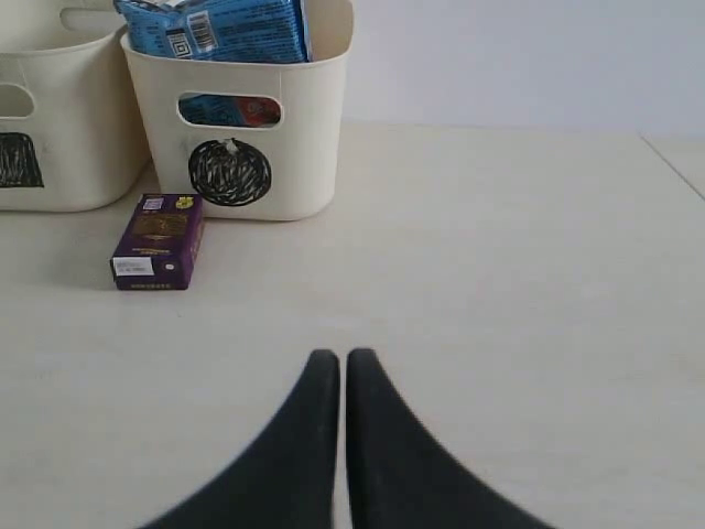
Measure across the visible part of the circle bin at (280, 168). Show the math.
True span ≈ 15.6 cm
Edge pixels: (149, 139), (341, 102)
Apparent span = √((341 - 149)² + (139 - 102)²) = 196 px
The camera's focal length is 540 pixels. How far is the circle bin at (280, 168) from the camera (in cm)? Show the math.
Distance = focal length · true span / apparent span = 540 · 15.6 / 196 = 43.0 cm
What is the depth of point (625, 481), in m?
0.288
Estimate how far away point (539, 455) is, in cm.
29.8
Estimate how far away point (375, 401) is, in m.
0.091
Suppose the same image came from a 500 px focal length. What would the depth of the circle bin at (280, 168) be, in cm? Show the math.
Distance = focal length · true span / apparent span = 500 · 15.6 / 196 = 39.8 cm
